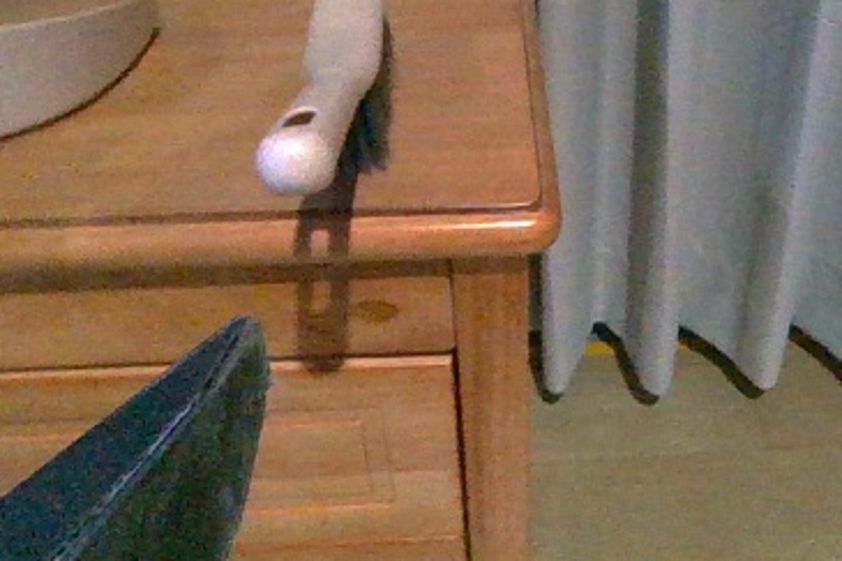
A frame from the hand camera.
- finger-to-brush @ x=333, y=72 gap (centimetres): 33.5
